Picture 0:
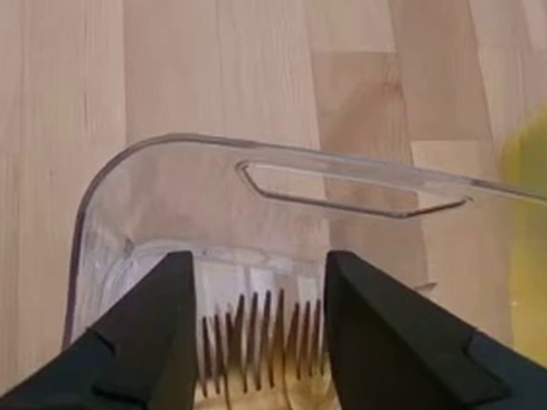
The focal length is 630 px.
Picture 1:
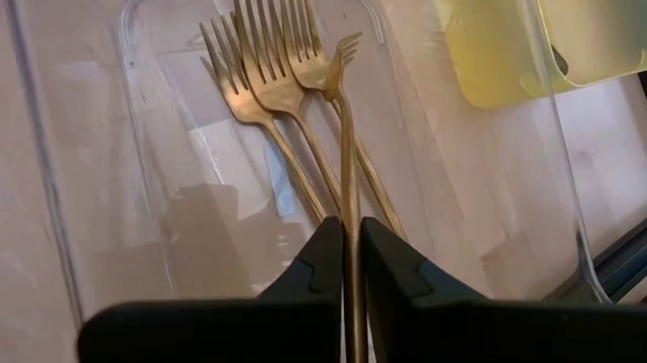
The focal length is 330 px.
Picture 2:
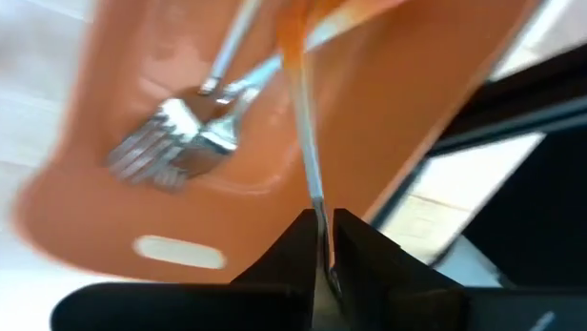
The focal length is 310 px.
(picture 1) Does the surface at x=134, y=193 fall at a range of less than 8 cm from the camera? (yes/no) no
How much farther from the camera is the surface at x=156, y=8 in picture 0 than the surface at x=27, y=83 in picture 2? 13.6 cm
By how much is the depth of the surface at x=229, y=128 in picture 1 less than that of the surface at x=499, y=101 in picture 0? 17.5 cm
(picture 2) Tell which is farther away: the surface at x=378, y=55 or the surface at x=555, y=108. the surface at x=378, y=55
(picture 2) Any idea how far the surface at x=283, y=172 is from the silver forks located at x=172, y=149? 7.7 cm
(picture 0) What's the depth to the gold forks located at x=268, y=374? 26.3 cm
